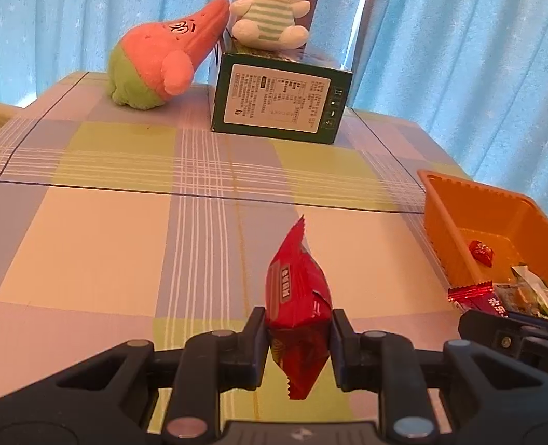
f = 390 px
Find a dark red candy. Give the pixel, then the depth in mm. (480, 297), 204 mm
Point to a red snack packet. (297, 305)
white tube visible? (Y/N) N.
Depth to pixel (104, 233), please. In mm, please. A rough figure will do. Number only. 360
